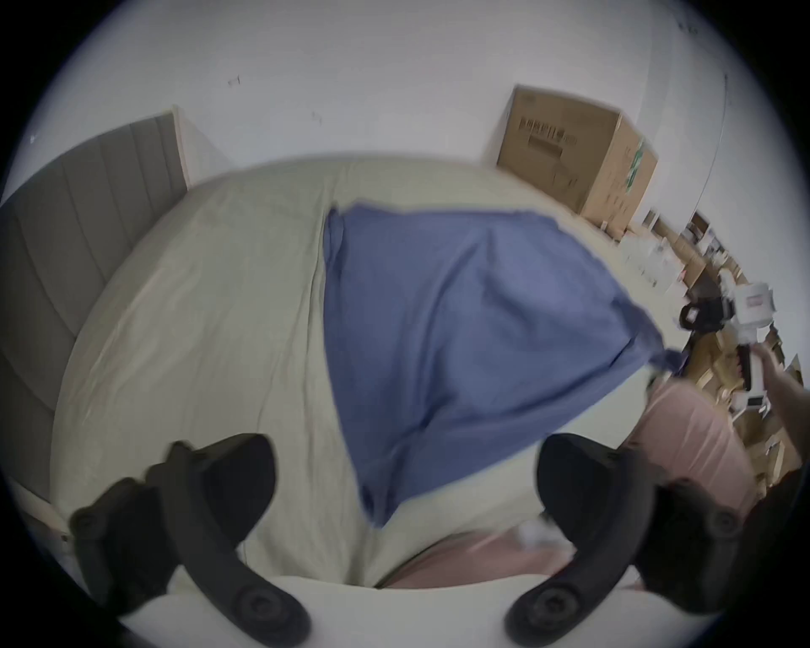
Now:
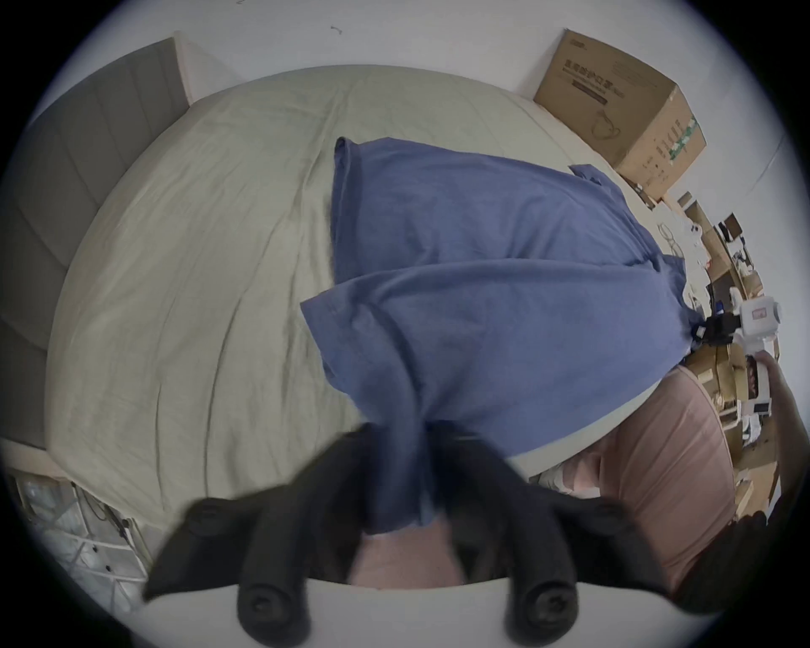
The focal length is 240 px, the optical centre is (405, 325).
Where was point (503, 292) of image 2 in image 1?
[483, 377]
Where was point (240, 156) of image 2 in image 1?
[243, 261]
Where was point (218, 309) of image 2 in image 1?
[245, 412]
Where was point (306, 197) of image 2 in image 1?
[310, 309]
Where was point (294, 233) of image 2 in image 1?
[304, 345]
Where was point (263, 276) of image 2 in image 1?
[282, 384]
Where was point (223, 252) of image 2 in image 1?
[243, 360]
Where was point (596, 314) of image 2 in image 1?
[569, 374]
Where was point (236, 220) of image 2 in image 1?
[249, 330]
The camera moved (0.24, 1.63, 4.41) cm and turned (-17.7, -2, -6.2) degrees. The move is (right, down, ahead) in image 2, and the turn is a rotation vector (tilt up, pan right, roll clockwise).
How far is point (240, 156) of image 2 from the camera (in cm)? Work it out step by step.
Match in image 1: (243, 261)
Lens distortion: too large to triangulate
Estimated depth ≈ 21.4 cm
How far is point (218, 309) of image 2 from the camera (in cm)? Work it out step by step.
Match in image 1: (245, 412)
Lens distortion: too large to triangulate
Estimated depth ≈ 14.3 cm
